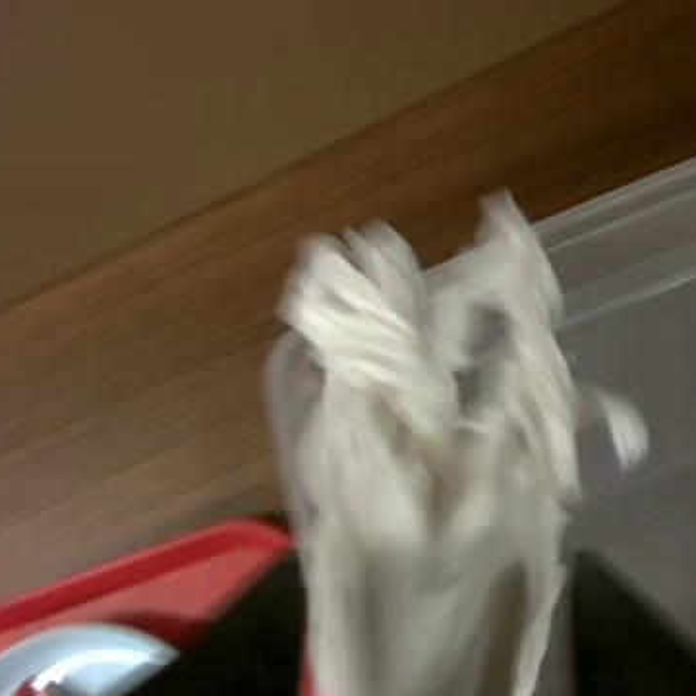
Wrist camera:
In the wrist camera image, does the gripper need to move up or down to point straight at the red tray at (x=161, y=590)? Use a full sentence.
=> Pointing the TCP at the red tray at (x=161, y=590) means moving it in the image down.
If I'm looking through this camera, how far away is the red tray at (x=161, y=590) (cm)? Use a full sentence.
=> From the viewpoint of this photo, the red tray at (x=161, y=590) is 32.4 centimeters away.
left/right distance from the fingertips to the red tray at (x=161, y=590)
Give it in cm. Use a full sentence.
=> With respect to the gripper tips, the lateral displacement of the red tray at (x=161, y=590) is 14.4 centimeters to the left.
